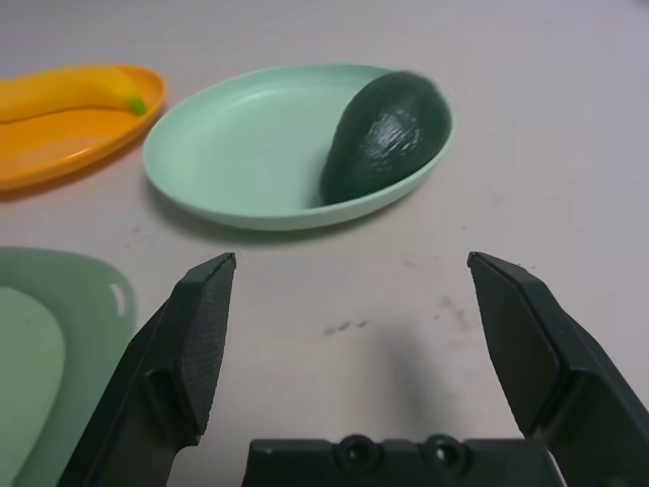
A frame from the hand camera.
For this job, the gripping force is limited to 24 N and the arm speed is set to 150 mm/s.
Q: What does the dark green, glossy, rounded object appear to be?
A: An avocado
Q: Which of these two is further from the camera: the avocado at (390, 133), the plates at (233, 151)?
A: plates
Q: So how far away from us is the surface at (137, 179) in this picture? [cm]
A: 26.1
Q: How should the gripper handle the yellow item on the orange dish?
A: It should grasp the item gently around its middle and lift it straight up without tipping the dish.
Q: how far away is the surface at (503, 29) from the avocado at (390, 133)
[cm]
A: 31.8
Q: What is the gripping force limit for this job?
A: The gripping force limit is 24 N.
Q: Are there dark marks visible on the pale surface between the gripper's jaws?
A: Yes, there are several small dark marks on the surface there.
